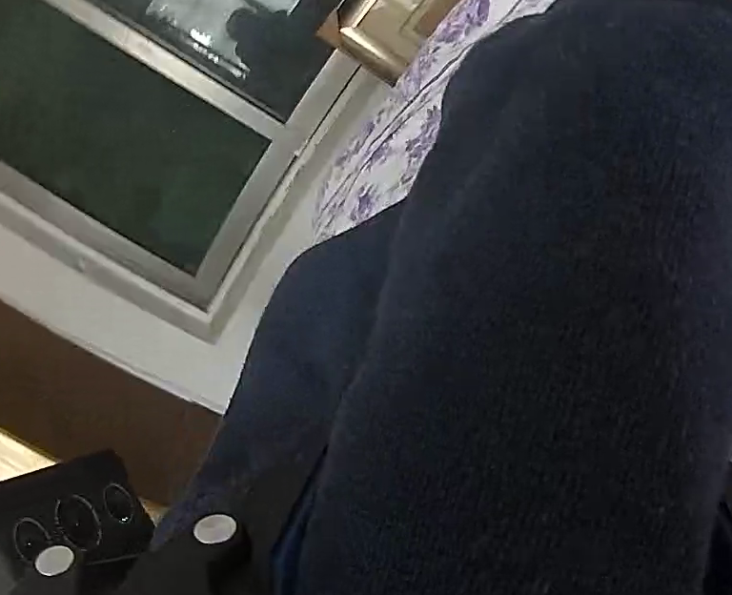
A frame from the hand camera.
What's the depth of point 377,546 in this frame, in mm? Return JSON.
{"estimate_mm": 72}

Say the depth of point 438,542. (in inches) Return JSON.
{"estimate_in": 2.7}

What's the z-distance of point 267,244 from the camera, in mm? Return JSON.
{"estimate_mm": 1570}

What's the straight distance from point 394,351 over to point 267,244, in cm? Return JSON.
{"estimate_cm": 151.4}

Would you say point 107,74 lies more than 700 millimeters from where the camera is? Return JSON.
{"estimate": true}

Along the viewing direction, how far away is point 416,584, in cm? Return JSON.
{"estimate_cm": 6.7}

